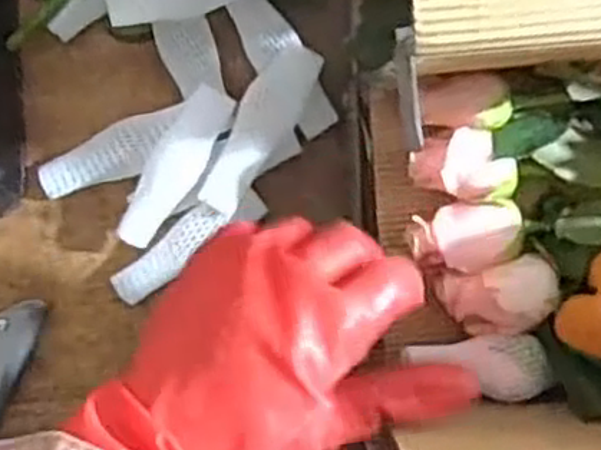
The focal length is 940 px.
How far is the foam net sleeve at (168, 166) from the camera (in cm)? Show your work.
Opposite edges: (218, 90), (131, 246)
Real size: about 8.8 cm
Size in pixels = sqrt((218 - 131)^2 + (246 - 90)^2) = 179 px
Depth = focal length * real size / size in pixels = 940 * 8.8 / 179 = 46.2 cm
